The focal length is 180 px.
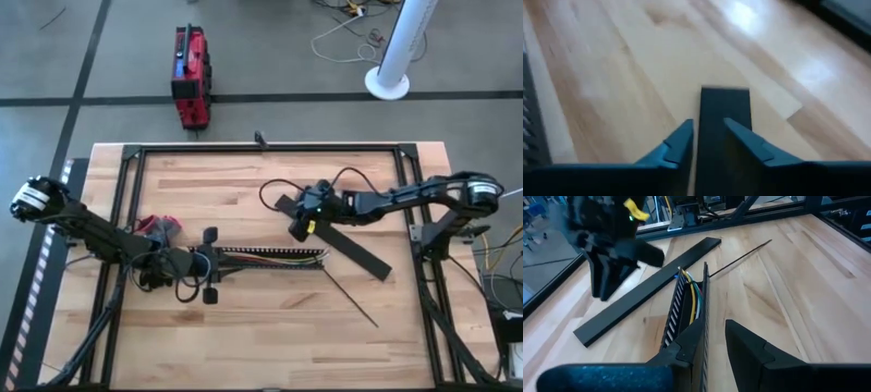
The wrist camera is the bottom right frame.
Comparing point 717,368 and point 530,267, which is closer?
point 717,368

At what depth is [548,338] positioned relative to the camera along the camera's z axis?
1.068 feet

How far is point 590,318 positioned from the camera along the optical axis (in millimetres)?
347

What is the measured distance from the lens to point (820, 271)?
0.323m

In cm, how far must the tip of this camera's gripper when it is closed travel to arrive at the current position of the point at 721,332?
16.1

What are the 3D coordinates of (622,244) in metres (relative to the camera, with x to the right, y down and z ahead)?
(-0.099, -0.066, 0.227)

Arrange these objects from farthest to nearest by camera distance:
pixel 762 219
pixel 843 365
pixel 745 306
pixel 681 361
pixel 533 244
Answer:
pixel 533 244 > pixel 762 219 > pixel 745 306 > pixel 681 361 > pixel 843 365

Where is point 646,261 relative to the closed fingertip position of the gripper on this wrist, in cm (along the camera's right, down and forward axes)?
(-8.0, -6.5, 12.7)

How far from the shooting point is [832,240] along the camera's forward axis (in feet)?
1.288

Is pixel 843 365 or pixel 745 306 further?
pixel 745 306

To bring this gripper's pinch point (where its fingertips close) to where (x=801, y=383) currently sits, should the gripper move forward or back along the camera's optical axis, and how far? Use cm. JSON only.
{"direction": "back", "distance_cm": 7.0}

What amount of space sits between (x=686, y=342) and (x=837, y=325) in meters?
0.255

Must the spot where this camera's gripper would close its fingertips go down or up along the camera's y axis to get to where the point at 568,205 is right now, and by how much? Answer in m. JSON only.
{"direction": "up", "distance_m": 0.126}

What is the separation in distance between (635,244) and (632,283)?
0.204 meters

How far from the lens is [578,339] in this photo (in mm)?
310

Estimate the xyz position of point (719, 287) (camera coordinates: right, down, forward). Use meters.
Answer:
(0.042, -0.016, 0.343)

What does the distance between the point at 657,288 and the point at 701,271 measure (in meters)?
0.104

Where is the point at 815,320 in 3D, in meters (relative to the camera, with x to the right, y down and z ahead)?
(0.168, 0.035, 0.250)

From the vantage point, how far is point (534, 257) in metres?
3.069

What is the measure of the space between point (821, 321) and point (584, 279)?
539 millimetres

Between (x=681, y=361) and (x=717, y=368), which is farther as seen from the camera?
(x=717, y=368)

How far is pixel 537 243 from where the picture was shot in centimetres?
366.2

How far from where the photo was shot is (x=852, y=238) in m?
0.384

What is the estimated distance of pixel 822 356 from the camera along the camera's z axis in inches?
8.28

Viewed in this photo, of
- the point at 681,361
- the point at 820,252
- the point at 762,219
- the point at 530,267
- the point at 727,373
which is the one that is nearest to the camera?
the point at 681,361

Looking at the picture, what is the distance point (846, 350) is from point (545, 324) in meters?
0.518

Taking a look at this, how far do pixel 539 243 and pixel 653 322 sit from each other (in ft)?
15.646
